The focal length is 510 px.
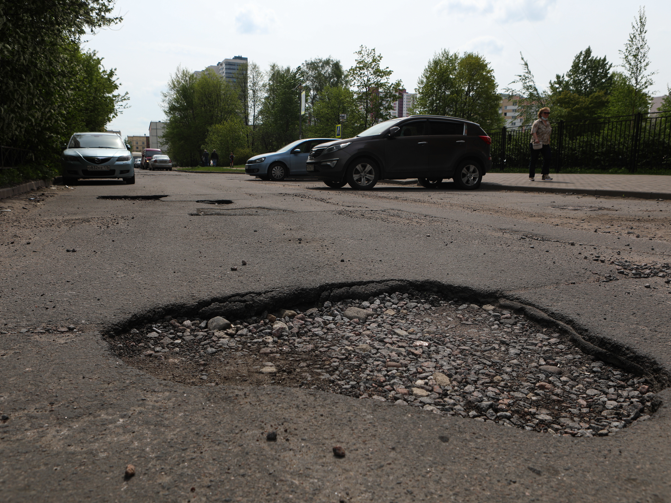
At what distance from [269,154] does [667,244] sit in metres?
16.1

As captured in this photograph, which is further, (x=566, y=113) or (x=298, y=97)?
(x=298, y=97)

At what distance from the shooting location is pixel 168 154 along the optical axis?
72.5 m

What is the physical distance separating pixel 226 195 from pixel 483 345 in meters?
8.77

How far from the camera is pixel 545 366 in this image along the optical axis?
93.8 inches

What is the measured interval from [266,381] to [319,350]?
1.43 ft

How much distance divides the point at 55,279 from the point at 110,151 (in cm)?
1237

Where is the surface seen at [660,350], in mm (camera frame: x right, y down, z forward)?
(1513, 462, 2401)

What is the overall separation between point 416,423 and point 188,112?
68.9 metres

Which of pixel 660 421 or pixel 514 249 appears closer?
pixel 660 421

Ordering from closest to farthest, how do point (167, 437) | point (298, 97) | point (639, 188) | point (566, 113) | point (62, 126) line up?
point (167, 437) < point (639, 188) < point (62, 126) < point (566, 113) < point (298, 97)

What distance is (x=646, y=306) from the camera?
121 inches

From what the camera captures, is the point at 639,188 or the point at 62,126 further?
the point at 62,126

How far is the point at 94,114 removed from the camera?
24652 millimetres

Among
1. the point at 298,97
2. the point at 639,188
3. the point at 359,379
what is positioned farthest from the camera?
the point at 298,97

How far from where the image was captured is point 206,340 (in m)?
2.65

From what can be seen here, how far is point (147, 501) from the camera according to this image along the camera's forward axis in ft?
4.49

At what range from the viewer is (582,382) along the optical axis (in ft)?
7.31

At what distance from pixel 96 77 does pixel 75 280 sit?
78.0 ft

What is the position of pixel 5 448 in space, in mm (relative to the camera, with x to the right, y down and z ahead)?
(-1020, 608, 1584)

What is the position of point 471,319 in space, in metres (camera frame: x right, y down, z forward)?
(0.79, 0.39, 3.00)

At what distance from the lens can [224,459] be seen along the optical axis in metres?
1.55

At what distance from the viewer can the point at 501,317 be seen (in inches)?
118
